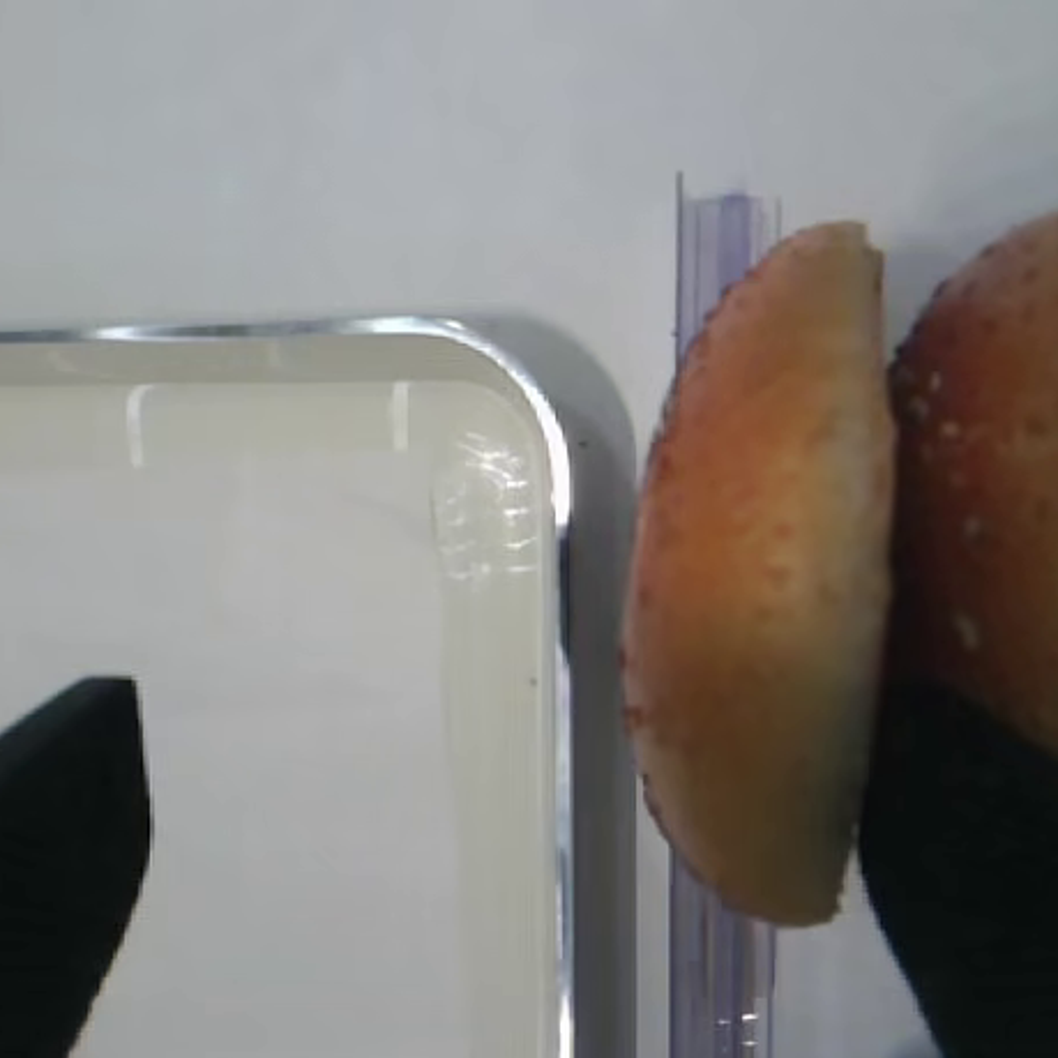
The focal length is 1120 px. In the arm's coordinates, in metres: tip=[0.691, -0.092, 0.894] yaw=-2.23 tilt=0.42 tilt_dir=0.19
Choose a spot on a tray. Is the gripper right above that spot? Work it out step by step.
Tray: at (303, 529)
Where the gripper would land: (664, 597)
Error right in the image ≈ -0.076 m
Error up in the image ≈ 0.010 m
Image right, in the arm's axes = (cos(yaw), sin(yaw)) = (cos(-2.23), sin(-2.23)) = (-0.612, -0.790)
Image up, in the arm's axes = (-sin(yaw), cos(yaw)) = (0.790, -0.612)
Move = error right × image right + error up × image up = -0.076 × (-0.612, -0.790) + 0.010 × (0.790, -0.612) = (0.054, 0.054) m
Goal = tip + move = (0.691, -0.092) + (0.054, 0.054) = (0.745, -0.038) m
Length of the move = √(0.054² + 0.054²) = 0.076 m
Lined up (within 0.02 m)? 0.076 ≥ 0.02, so no
